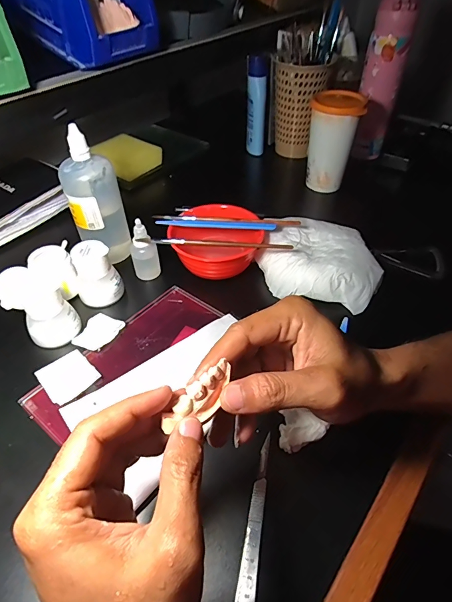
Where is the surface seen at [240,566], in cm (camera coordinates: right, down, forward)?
(1.0, 18.2, 24.8)

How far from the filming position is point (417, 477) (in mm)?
285

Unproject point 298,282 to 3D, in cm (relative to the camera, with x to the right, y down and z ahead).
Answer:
(8.0, -2.0, 41.3)

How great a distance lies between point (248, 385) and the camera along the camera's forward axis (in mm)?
215

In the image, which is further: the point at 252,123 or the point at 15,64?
the point at 252,123

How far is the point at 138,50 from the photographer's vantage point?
45.8 centimetres

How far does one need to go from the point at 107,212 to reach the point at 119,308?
4.37 inches

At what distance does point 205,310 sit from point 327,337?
7.91 inches

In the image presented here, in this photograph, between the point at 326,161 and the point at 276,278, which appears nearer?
the point at 276,278

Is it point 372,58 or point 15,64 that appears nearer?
point 15,64

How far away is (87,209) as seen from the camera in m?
0.43

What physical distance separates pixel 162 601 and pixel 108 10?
54.0cm

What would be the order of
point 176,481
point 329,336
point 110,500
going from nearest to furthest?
1. point 176,481
2. point 110,500
3. point 329,336

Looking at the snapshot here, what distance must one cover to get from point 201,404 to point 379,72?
607 millimetres

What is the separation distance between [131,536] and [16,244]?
0.45 m

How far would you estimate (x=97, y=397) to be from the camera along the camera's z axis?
332 mm

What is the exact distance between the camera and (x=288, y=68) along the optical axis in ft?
1.94

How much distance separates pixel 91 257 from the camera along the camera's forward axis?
0.40m

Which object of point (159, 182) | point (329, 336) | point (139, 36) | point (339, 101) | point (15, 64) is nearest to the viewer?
point (329, 336)

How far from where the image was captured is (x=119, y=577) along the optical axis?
15.0 cm

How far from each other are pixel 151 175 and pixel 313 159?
0.26 meters

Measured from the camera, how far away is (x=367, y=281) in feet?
1.38

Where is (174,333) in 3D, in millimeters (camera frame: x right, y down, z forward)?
(-53, 35, 391)
